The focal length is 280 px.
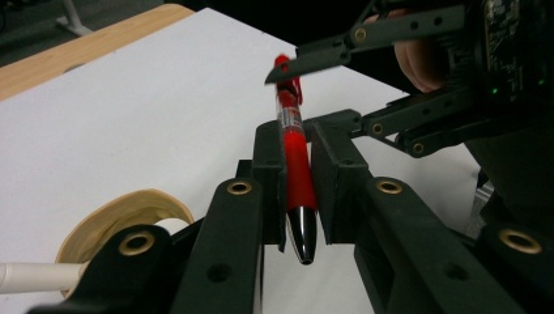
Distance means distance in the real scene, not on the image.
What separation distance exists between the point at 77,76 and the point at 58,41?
150.1 cm

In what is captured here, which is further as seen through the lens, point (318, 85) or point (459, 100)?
point (318, 85)

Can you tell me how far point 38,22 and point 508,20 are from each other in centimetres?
213.0

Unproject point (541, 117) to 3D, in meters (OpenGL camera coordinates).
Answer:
(0.121, 0.018, -0.128)

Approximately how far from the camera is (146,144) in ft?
1.006

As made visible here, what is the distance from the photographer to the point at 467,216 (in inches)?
11.07

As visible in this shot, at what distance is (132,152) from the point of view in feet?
0.978

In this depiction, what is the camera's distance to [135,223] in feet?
0.662

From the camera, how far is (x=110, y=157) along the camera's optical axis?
0.291 m

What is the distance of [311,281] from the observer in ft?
0.766

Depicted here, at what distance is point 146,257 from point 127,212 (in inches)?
6.13

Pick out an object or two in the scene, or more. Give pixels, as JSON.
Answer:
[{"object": "red pen", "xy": [295, 153]}]

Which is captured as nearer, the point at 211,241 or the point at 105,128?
the point at 211,241

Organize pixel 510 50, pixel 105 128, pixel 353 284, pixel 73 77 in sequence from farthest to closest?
1. pixel 73 77
2. pixel 105 128
3. pixel 353 284
4. pixel 510 50

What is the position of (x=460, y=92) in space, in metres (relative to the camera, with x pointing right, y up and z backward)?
(0.087, 0.031, -0.134)

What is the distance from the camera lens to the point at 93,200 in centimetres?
26.0

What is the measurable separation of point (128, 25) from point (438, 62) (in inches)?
20.04

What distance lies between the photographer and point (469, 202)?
0.956 ft
